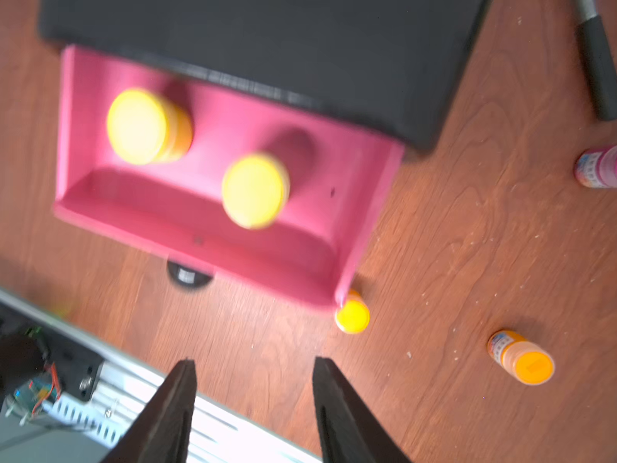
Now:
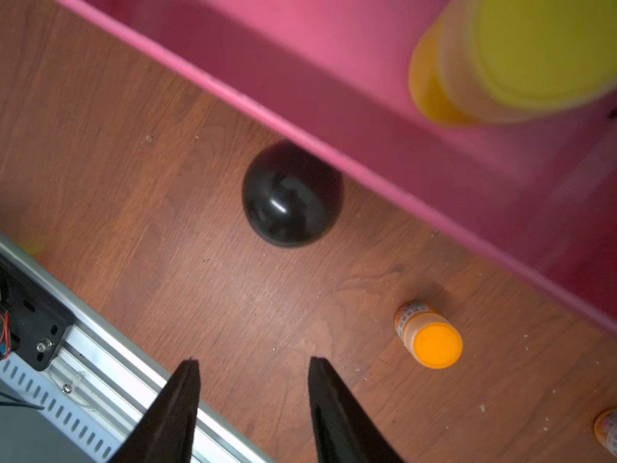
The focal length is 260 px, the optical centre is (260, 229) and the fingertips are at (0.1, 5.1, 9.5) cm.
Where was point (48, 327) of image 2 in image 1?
[85, 369]
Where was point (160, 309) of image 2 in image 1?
[165, 335]
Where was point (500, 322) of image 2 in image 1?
[404, 288]
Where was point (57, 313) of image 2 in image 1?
[89, 357]
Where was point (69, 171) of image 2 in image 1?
[78, 250]
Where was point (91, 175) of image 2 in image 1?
[95, 249]
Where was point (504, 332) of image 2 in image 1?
[408, 295]
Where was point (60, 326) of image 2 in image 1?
[94, 366]
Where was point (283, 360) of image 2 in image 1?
[261, 352]
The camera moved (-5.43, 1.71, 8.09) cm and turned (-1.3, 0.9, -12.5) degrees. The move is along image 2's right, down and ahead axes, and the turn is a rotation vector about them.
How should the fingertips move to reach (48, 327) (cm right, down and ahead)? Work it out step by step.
In image 1: (85, 369)
Lens distortion: small
With the camera's turn undone = (85, 369) rotated by (1.3, -0.9, 12.5) degrees = (55, 322)
Shift in x = 55 - 48 = 7 px, too small to triangulate
Depth by eye: about 25.8 cm
Right of the camera: about -21.0 cm
Down from the camera: about 9.0 cm
From the fingertips = (right, down, depth) - fingertips = (-21.0, 9.0, 25.8) - (0.1, 5.1, 9.5) = (-21.1, 3.9, 16.3) cm
Would the fingertips close on that exact spot? no
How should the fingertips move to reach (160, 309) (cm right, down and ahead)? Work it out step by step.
In image 1: (165, 335)
Lens distortion: small, but non-square pixels can throw off triangulation
Depth by eye: about 24.8 cm
Right of the camera: about -9.5 cm
Down from the camera: about 7.1 cm
From the fingertips = (right, down, depth) - fingertips = (-9.5, 7.1, 24.8) - (0.1, 5.1, 9.5) = (-9.6, 2.0, 15.3) cm
Would the fingertips close on that exact spot? no
